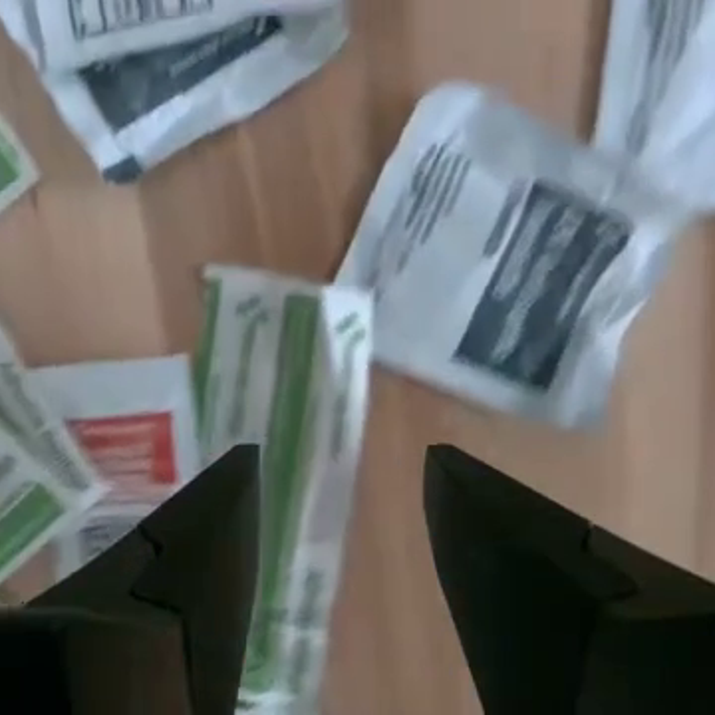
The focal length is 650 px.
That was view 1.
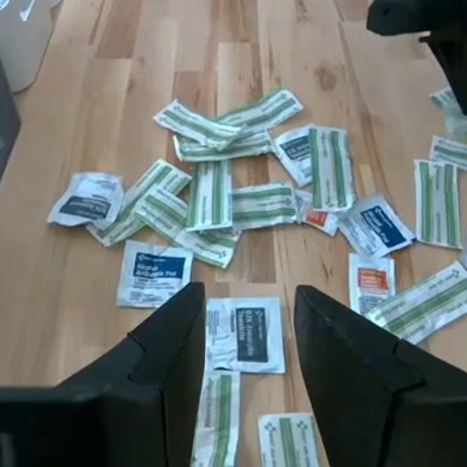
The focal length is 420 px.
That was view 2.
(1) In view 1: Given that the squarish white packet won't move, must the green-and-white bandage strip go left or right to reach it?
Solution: Right.
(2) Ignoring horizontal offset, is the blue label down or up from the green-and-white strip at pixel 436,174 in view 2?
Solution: Down.
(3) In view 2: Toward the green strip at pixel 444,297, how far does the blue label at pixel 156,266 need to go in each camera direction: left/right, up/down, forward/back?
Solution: Right 20.6 centimeters, down 2.2 centimeters, back 0.8 centimeters.
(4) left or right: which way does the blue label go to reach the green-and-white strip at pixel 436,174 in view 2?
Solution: Right.
